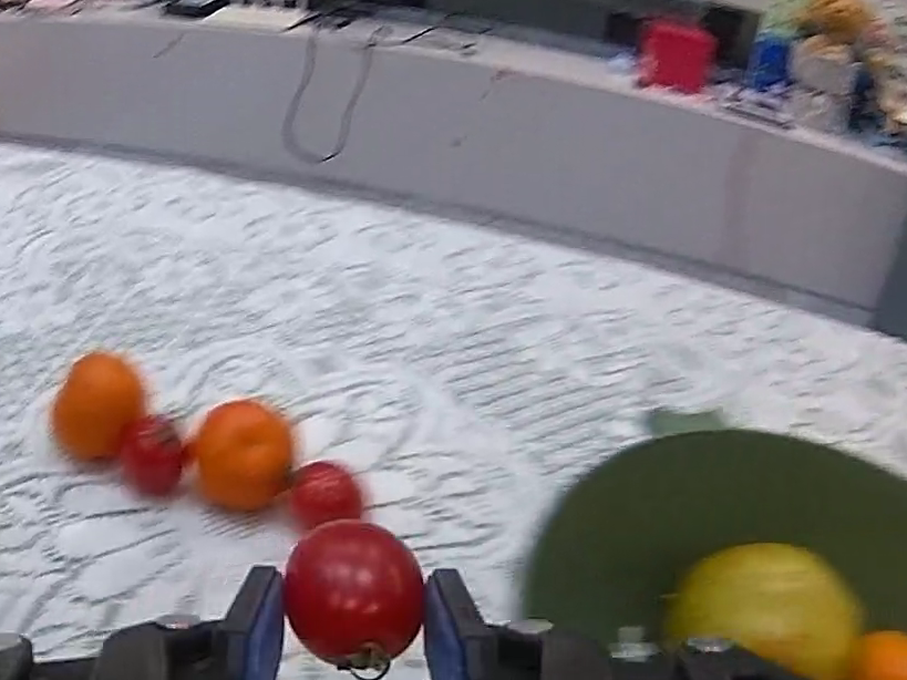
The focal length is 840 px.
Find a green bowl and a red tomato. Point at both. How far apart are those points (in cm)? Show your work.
Green bowl: pixel (667, 503), depth ≈ 26.5 cm
Red tomato: pixel (353, 583), depth ≈ 14.4 cm
Difference across the image ≈ 10.5 cm
Depth difference = 26.5 − 14.4 = 12.1 cm
Total distance = √(difference across the image² + depth difference²) = √(10.5² + 12.1²) = 16.0 cm
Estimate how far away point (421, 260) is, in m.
0.532
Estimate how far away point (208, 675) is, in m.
0.101
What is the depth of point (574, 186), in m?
1.534
